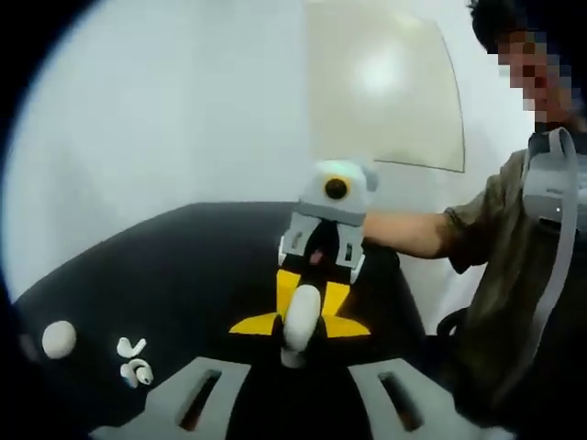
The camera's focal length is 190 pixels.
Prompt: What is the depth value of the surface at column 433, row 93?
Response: Approximately 452 millimetres.

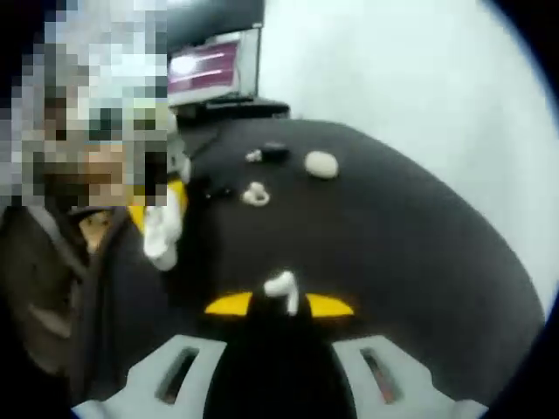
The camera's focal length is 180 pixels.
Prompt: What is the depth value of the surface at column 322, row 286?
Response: Approximately 134 millimetres.

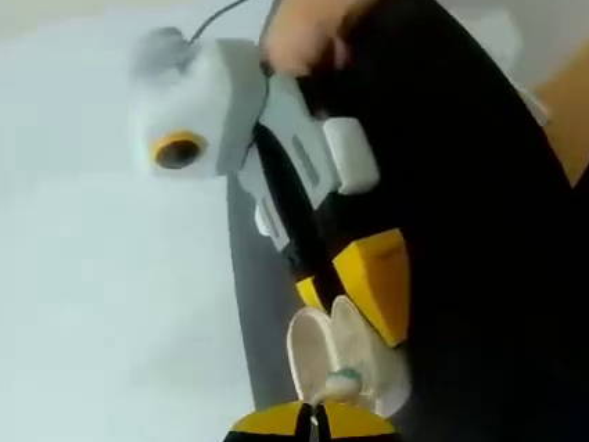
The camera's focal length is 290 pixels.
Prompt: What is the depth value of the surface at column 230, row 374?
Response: Approximately 624 millimetres.

